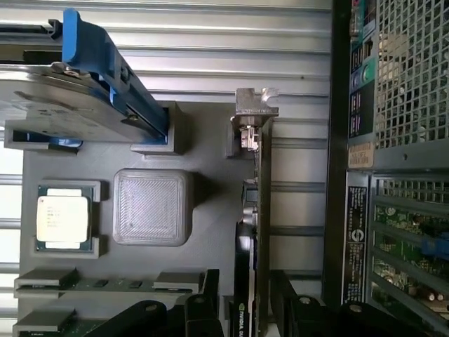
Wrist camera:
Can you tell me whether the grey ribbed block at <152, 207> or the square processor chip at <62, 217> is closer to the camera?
grey ribbed block
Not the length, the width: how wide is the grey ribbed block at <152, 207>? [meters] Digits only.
0.029
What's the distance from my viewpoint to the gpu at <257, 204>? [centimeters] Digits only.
16.9
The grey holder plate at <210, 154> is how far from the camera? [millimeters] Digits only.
241
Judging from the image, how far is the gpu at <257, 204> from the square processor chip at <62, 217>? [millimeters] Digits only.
163
